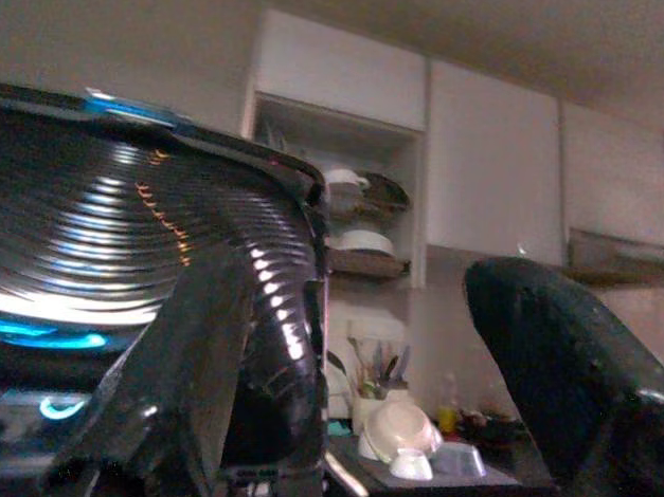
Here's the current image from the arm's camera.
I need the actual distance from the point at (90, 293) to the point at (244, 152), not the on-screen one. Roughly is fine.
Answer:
22 cm
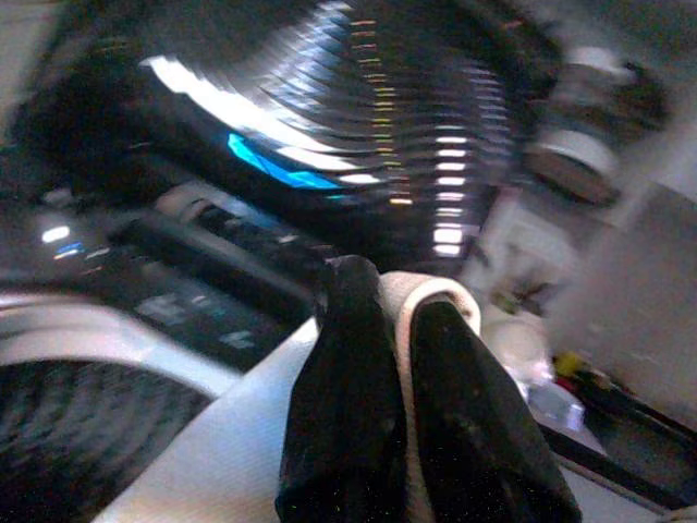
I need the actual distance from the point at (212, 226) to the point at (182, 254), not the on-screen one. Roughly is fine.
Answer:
4 cm
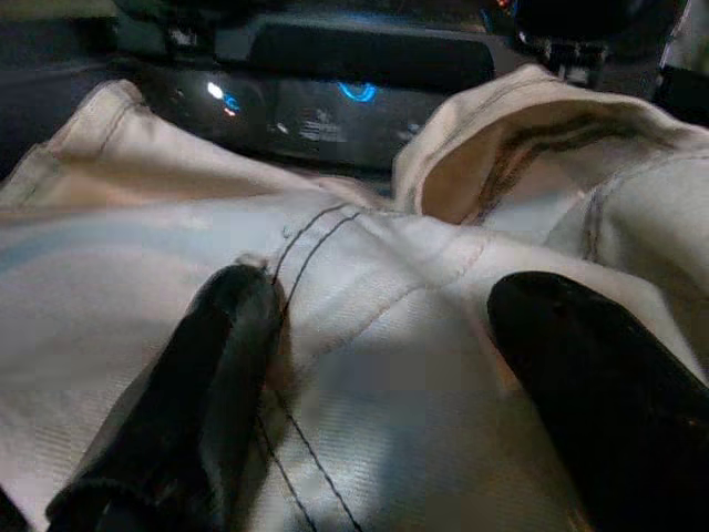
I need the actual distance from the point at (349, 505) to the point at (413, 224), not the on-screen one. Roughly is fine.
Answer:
7 cm
